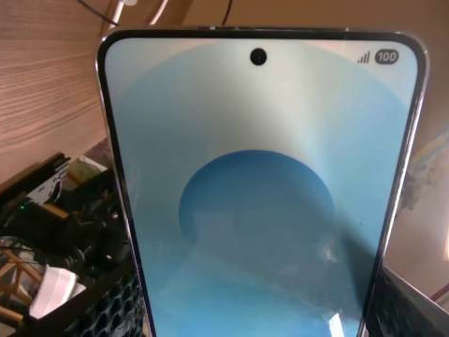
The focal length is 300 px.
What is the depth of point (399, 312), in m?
0.071
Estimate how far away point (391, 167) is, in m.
0.073
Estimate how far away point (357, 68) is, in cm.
6.5
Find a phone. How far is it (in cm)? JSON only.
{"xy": [261, 116], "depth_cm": 6.9}
